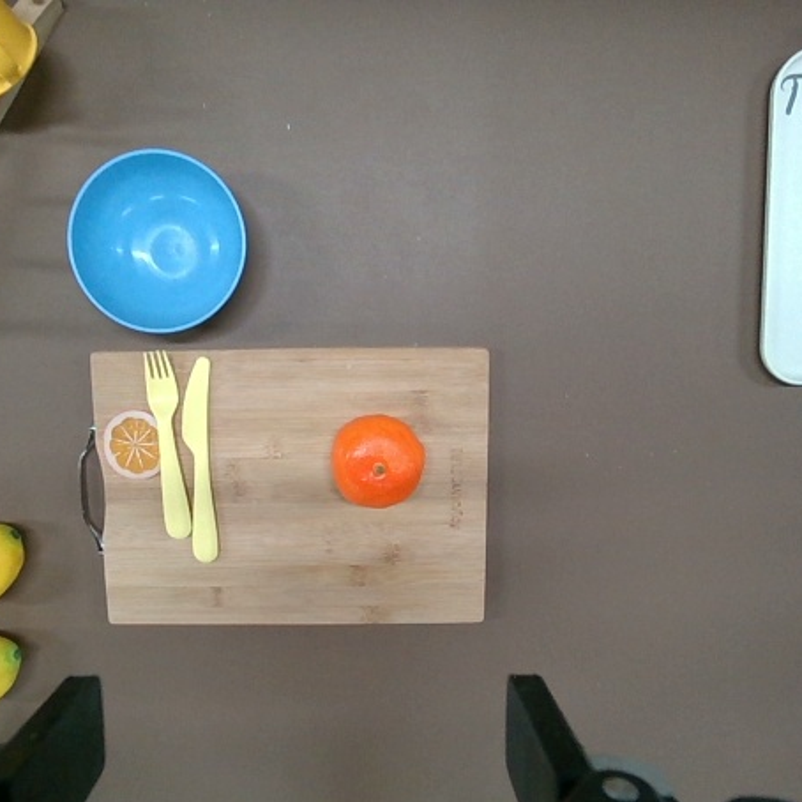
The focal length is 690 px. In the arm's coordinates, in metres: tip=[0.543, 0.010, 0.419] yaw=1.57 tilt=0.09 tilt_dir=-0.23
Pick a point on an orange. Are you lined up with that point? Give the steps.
Orange: pixel (377, 451)
Going straight down, the gripper lands at: (346, 427)
Offset right in the image ≈ 0.023 m
Offset up in the image ≈ -0.015 m
Image right, in the arm's axes = (cos(yaw), sin(yaw)) = (cos(1.57), sin(1.57)) = (0.001, 1.000)
Image up, in the arm's axes = (-sin(yaw), cos(yaw)) = (-1.000, 0.001)
Move = offset right × image right + offset up × image up = 0.023 × (0.001, 1.000) + (-0.015) × (-1.000, 0.001) = (0.015, 0.023) m
Target = tip + move = (0.543, 0.010) + (0.015, 0.023) = (0.558, 0.033) m
Length of the move = √(0.015² + 0.023²) = 0.027 m
Lined up (within 0.02 m)? 0.027 ≥ 0.02, so no
